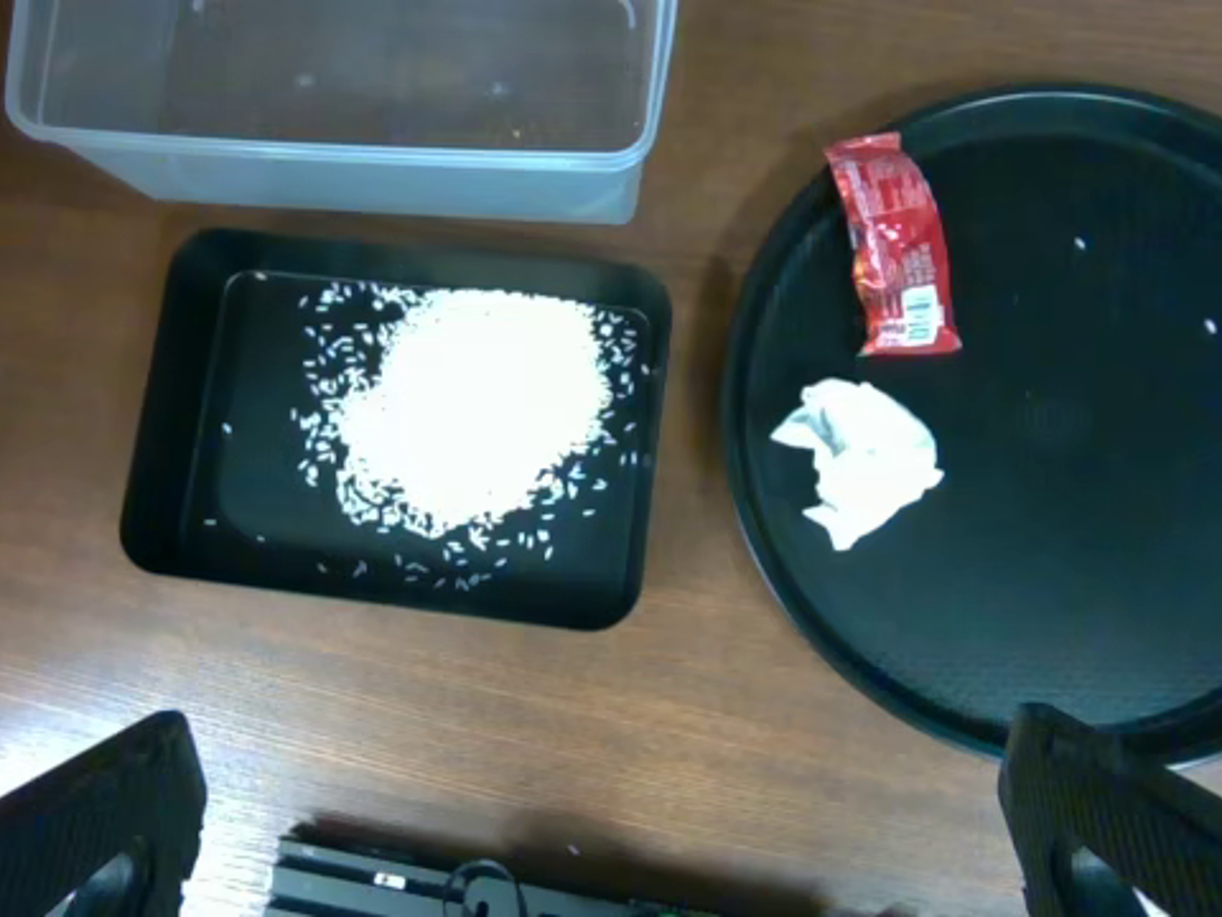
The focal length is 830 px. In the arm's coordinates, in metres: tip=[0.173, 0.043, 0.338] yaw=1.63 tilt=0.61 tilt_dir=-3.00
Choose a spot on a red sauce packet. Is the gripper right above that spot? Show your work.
Red sauce packet: at (897, 238)
Spot straight below the gripper: (641, 622)
Offset right in the picture ≈ 0.134 m
Offset up in the picture ≈ 0.199 m
Picture right, in the arm's axes = (cos(yaw), sin(yaw)) = (cos(1.63), sin(1.63)) = (-0.059, 0.998)
Picture up, in the arm's axes = (-sin(yaw), cos(yaw)) = (-0.998, -0.059)
Move = offset right × picture right + offset up × picture up = 0.134 × (-0.059, 0.998) + 0.199 × (-0.998, -0.059) = (-0.207, 0.122) m
Goal = tip + move = (0.173, 0.043) + (-0.207, 0.122) = (-0.034, 0.165) m
Length of the move = √((-0.207)² + 0.122²) = 0.240 m
Lined up (within 0.02 m)? 0.240 ≥ 0.02, so no
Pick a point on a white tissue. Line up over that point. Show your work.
White tissue: at (851, 424)
Spot straight below the gripper: (641, 622)
Offset right in the picture ≈ 0.107 m
Offset up in the picture ≈ 0.102 m
Picture right, in the arm's axes = (cos(yaw), sin(yaw)) = (cos(1.63), sin(1.63)) = (-0.059, 0.998)
Picture up, in the arm's axes = (-sin(yaw), cos(yaw)) = (-0.998, -0.059)
Move = offset right × picture right + offset up × picture up = 0.107 × (-0.059, 0.998) + 0.102 × (-0.998, -0.059) = (-0.108, 0.101) m
Goal = tip + move = (0.173, 0.043) + (-0.108, 0.101) = (0.065, 0.144) m
Length of the move = √((-0.108)² + 0.101²) = 0.148 m
Lined up before moving (within 0.02 m)? 0.148 ≥ 0.02, so no
